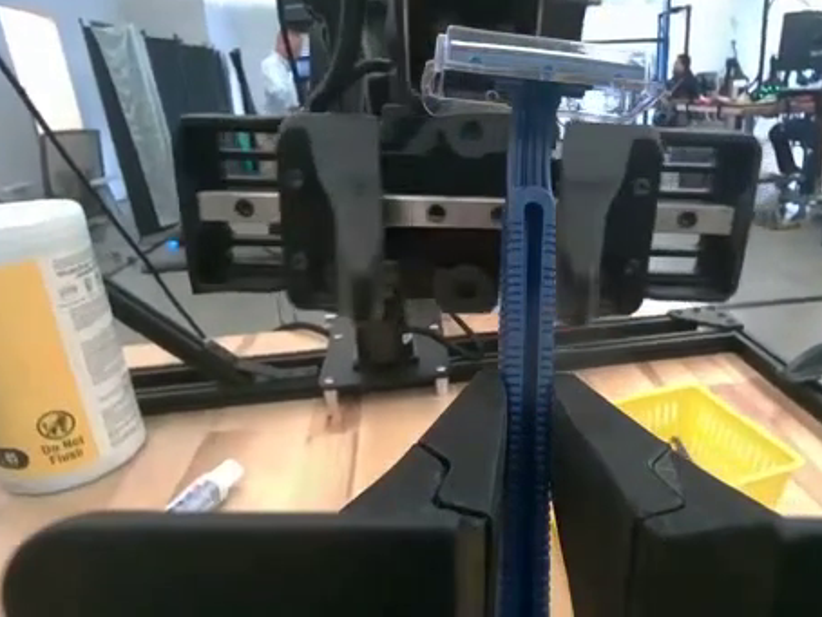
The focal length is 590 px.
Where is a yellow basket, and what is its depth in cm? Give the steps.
Location: (734, 451)
Endpoints: (651, 392), (784, 483)
Size in the image = √((784 - 651)² + (483 - 392)²) = 161 px
Physical size ≈ 11.5 cm
Distance from the camera = focal length × physical size / size in the image = 590 × 11.5 / 161 = 42.1 cm
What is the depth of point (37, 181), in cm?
446.8
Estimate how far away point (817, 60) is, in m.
4.390
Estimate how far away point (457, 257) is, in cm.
19.4
